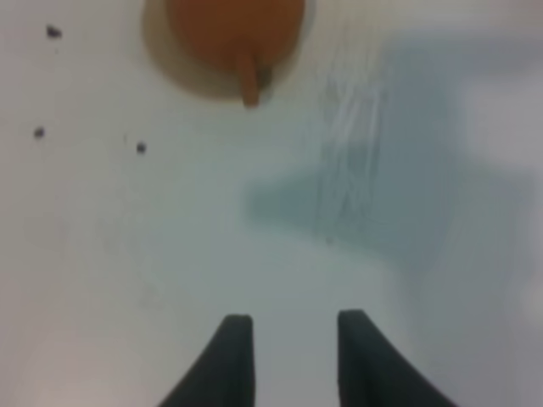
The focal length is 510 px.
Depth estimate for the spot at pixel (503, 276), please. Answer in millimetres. 360
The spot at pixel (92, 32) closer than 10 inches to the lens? No.
